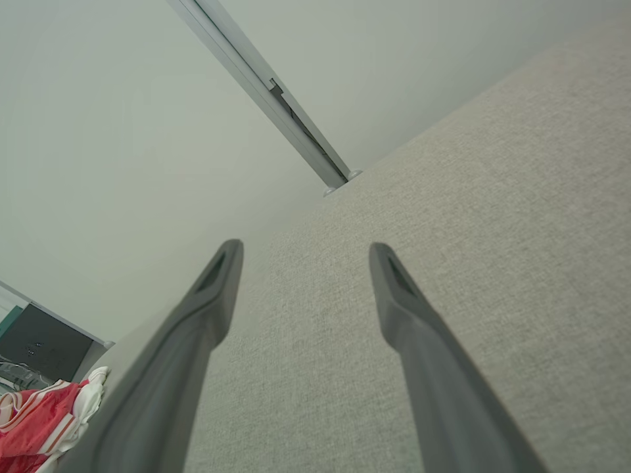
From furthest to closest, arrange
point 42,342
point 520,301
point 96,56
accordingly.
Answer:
1. point 42,342
2. point 96,56
3. point 520,301

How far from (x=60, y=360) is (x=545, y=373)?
8.132ft

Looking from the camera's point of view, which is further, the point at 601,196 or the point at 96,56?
the point at 96,56

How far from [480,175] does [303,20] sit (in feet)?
1.511

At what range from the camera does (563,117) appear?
0.247 m

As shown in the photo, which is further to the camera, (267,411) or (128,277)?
(128,277)

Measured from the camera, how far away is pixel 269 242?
0.443 metres

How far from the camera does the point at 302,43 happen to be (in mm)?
568

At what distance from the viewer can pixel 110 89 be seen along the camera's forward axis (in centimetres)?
61.5

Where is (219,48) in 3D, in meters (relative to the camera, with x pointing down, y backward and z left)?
(-0.346, -0.578, 0.177)

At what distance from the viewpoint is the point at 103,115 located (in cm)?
64.6

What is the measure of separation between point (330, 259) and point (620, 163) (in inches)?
8.68

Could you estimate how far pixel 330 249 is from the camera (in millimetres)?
323

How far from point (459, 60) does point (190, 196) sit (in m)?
0.627

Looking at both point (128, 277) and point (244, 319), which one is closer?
point (244, 319)

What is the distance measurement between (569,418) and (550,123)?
221 mm

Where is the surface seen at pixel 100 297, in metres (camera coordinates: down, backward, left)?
(0.187, -0.966, 0.662)

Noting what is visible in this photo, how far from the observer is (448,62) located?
1.901ft

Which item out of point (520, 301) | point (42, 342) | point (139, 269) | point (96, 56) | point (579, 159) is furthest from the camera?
point (42, 342)

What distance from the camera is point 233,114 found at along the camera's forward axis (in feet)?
2.115

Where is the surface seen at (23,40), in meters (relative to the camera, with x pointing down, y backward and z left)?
(-0.368, -0.561, 0.546)

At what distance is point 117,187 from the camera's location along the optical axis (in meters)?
0.745

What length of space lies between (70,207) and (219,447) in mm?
793
